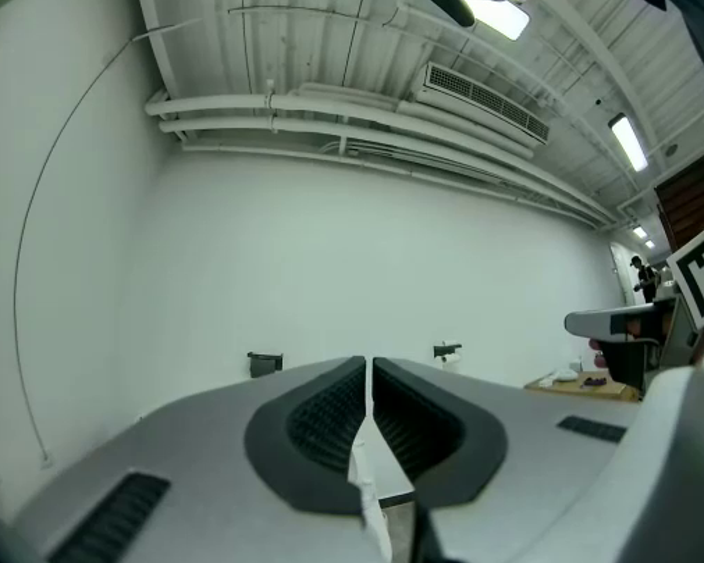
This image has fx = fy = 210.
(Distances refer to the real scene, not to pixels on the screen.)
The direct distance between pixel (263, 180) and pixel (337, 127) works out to 0.66 metres.
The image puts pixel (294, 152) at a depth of 1.41 metres.
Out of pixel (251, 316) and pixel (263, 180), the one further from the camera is pixel (263, 180).
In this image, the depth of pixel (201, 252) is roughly 1.21 metres.
